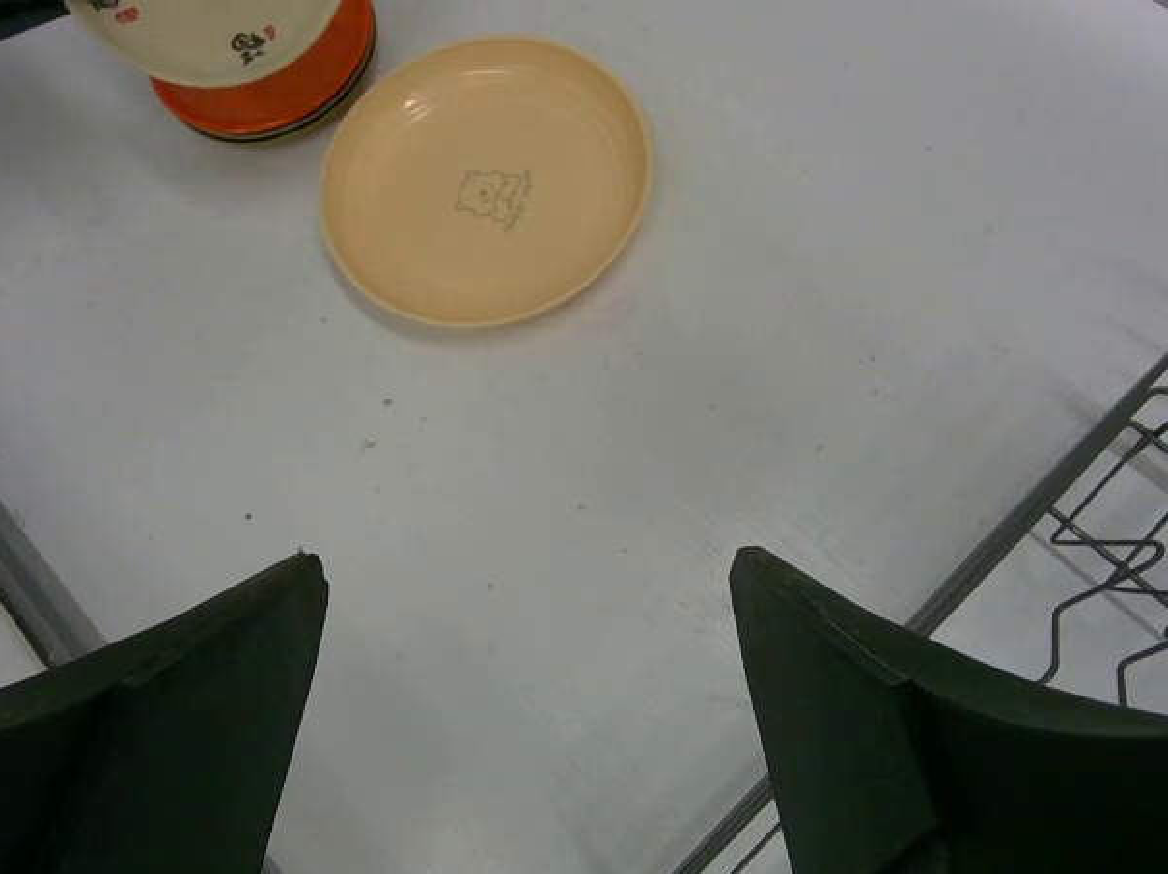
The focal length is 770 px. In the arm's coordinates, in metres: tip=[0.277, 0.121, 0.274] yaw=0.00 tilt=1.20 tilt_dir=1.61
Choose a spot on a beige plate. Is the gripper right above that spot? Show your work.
Beige plate: at (192, 43)
Spot straight below the gripper: (599, 662)
Offset right in the image ≈ -0.202 m
Offset up in the image ≈ 0.317 m
Image right, in the arm's axes = (cos(yaw), sin(yaw)) = (cos(0.00), sin(0.00)) = (1.000, 0.000)
Image up, in the arm's axes = (-sin(yaw), cos(yaw)) = (0.000, 1.000)
Move = offset right · image right + offset up · image up = -0.202 · (1.000, 0.000) + 0.317 · (0.000, 1.000) = (-0.202, 0.317) m
Target = tip + move = (0.277, 0.121) + (-0.202, 0.317) = (0.075, 0.438) m
Distance to move = √((-0.202)² + 0.317²) = 0.376 m
Lined up (within 0.02 m)? 0.376 ≥ 0.02, so no
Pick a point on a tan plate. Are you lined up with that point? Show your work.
Tan plate: at (487, 174)
Spot straight below the gripper: (599, 662)
Offset right in the image ≈ -0.059 m
Offset up in the image ≈ 0.291 m
Image right, in the arm's axes = (cos(yaw), sin(yaw)) = (cos(0.00), sin(0.00)) = (1.000, 0.000)
Image up, in the arm's axes = (-sin(yaw), cos(yaw)) = (0.000, 1.000)
Move = offset right · image right + offset up · image up = -0.059 · (1.000, 0.000) + 0.291 · (0.000, 1.000) = (-0.059, 0.291) m
Target = tip + move = (0.277, 0.121) + (-0.059, 0.291) = (0.218, 0.412) m
Distance to move = √((-0.059)² + 0.291²) = 0.297 m
Lined up (within 0.02 m)? 0.297 ≥ 0.02, so no
